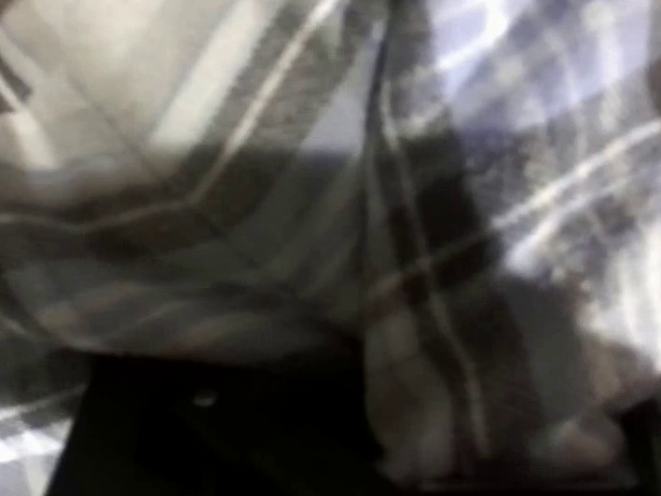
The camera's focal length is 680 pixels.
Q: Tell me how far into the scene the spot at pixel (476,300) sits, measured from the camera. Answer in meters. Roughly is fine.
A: 0.10
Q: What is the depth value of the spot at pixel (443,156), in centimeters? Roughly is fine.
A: 10
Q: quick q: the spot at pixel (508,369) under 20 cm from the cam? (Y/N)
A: Y
